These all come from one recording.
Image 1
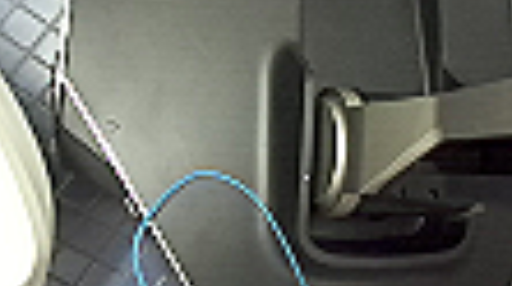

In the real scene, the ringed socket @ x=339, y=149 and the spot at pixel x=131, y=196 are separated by 192 millimetres, point to point.
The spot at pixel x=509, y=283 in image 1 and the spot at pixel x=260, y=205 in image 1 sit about 332 millimetres from each other.
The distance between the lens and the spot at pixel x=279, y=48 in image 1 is 455 millimetres.
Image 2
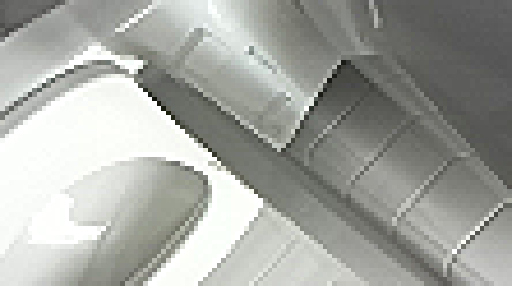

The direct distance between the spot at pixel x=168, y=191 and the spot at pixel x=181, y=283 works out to 153 millimetres.
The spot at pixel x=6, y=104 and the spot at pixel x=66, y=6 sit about 78 millimetres from each other.
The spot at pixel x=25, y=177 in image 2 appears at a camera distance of 322 millimetres.
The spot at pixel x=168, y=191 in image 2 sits 505 millimetres from the camera.
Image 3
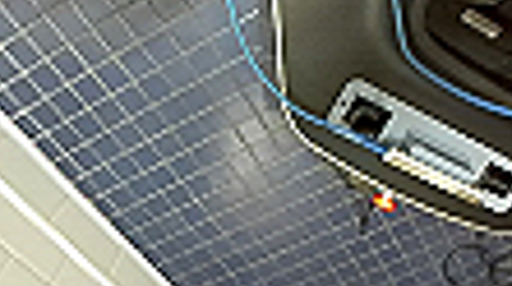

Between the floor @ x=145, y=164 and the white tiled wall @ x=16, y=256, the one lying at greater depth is the floor.
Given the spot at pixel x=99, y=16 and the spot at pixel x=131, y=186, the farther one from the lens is the spot at pixel x=131, y=186.
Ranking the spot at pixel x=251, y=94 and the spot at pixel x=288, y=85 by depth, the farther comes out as the spot at pixel x=251, y=94.
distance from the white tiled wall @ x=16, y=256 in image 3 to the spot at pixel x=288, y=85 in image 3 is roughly 554 millimetres
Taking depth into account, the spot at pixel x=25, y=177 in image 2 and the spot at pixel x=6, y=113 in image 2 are 51 millimetres apart.
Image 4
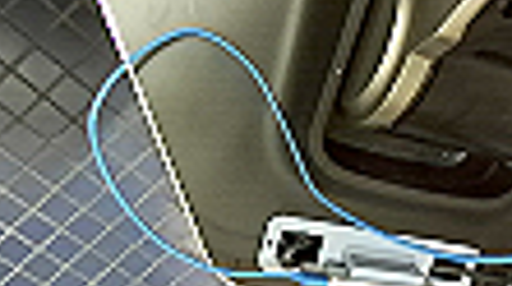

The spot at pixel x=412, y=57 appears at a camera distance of 242 millimetres.
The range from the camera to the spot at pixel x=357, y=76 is 288 millimetres.
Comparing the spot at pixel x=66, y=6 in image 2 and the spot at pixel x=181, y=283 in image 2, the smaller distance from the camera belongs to the spot at pixel x=66, y=6 in image 2.
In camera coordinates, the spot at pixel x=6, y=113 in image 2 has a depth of 302 millimetres.
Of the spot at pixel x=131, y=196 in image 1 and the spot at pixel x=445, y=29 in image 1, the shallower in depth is the spot at pixel x=131, y=196 in image 1.
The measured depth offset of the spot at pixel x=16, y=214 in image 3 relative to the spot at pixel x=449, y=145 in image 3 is 329 millimetres.
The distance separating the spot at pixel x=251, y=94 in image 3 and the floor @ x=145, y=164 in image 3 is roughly 250 millimetres.
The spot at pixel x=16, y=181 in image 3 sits 737 millimetres from the camera.
